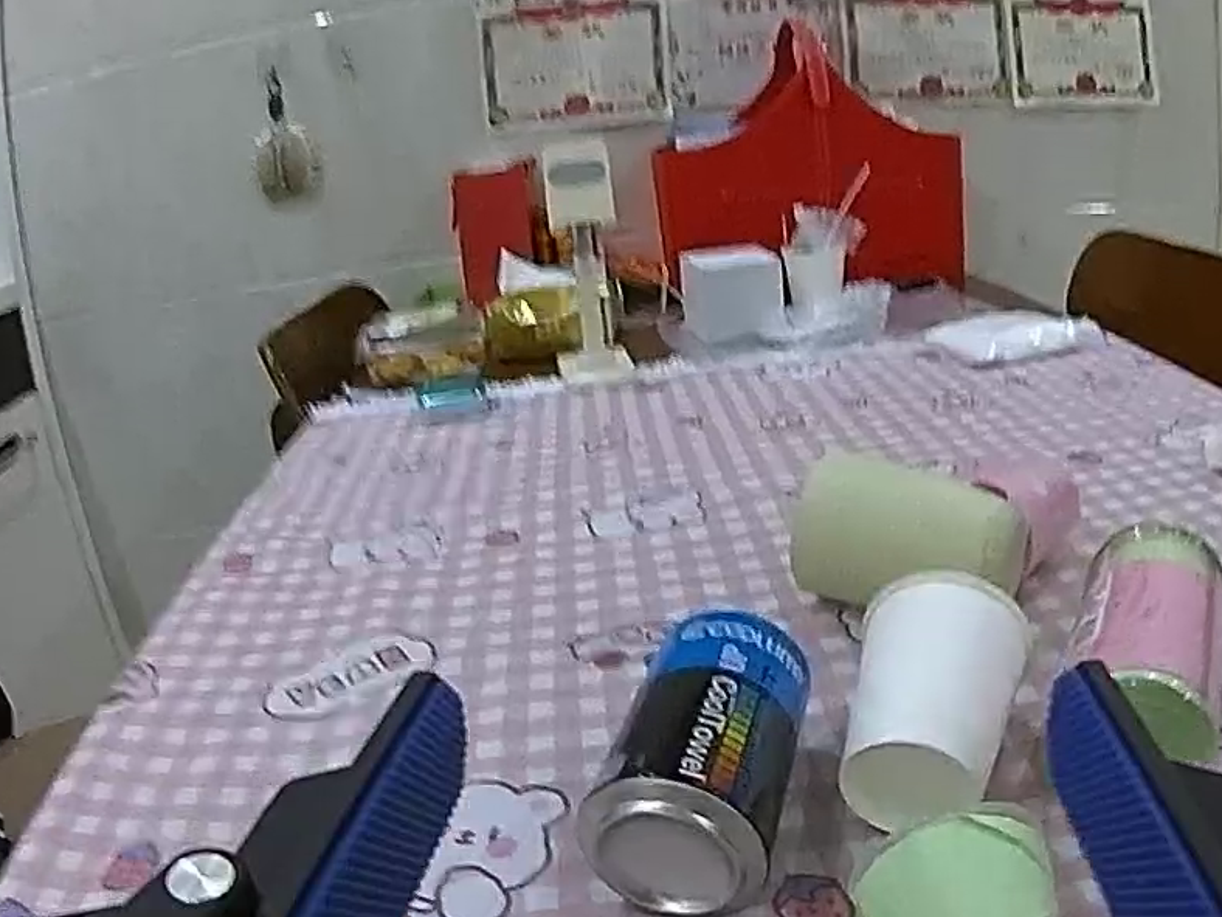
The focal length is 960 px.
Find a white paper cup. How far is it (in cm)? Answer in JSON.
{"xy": [945, 638], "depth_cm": 35.2}
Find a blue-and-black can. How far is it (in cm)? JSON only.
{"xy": [678, 827], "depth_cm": 28.0}
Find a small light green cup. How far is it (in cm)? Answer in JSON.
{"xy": [954, 903], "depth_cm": 23.8}
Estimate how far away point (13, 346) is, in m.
1.20
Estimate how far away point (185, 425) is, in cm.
135.8
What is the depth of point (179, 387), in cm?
133.8
